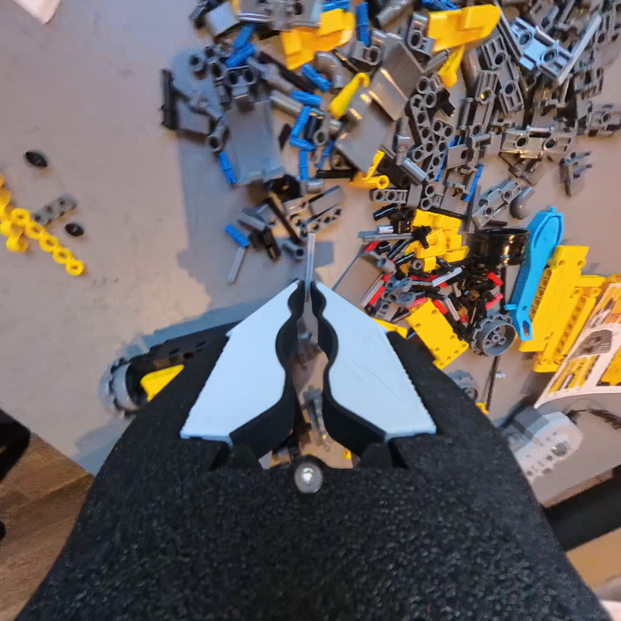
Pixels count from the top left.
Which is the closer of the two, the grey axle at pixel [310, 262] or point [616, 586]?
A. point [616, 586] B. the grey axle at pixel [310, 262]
B. the grey axle at pixel [310, 262]
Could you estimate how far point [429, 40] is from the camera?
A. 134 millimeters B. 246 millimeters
A. 134 millimeters
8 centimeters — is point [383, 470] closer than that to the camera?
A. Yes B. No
A. Yes
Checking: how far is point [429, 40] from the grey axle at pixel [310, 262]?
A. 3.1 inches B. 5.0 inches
B. 5.0 inches
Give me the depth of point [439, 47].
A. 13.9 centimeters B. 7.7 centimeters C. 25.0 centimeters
A. 13.9 centimeters
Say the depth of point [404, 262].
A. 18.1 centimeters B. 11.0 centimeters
A. 18.1 centimeters
